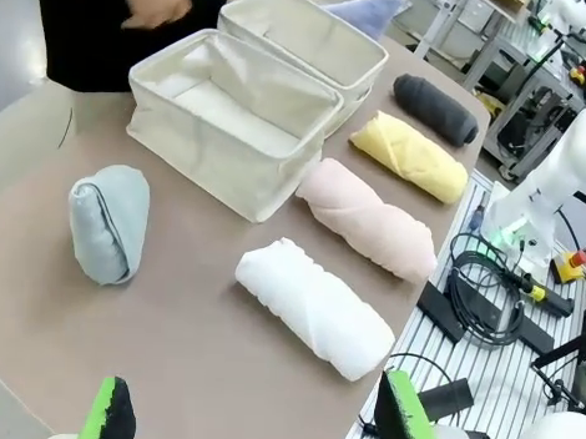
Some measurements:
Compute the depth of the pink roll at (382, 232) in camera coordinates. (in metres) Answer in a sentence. Relative to the camera, the pink roll at (382, 232) sits at a depth of 0.638m.
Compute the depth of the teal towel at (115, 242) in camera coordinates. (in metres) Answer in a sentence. Relative to the camera, the teal towel at (115, 242) sits at a depth of 0.495m.
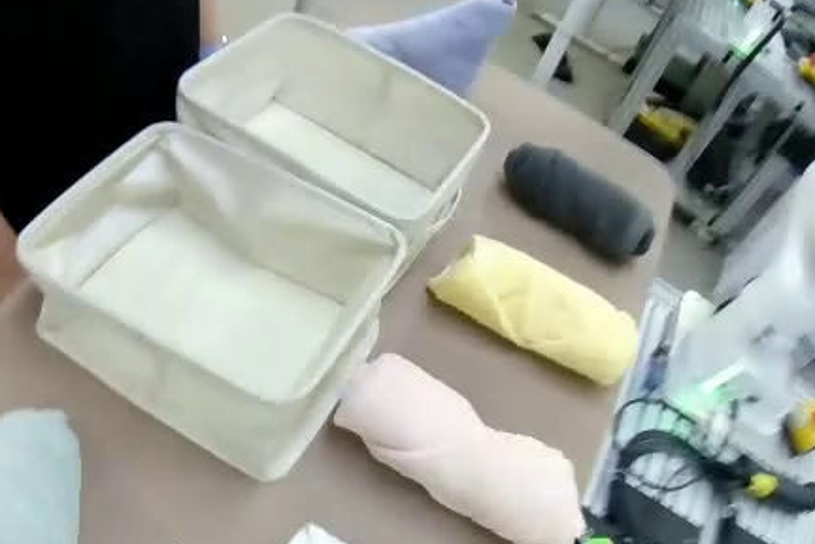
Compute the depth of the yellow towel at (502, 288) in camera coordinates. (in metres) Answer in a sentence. Relative to the camera, the yellow towel at (502, 288) sits at a depth of 0.679m.
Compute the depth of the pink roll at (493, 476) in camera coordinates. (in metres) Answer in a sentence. Relative to the camera, the pink roll at (493, 476) sits at a depth of 0.565m.
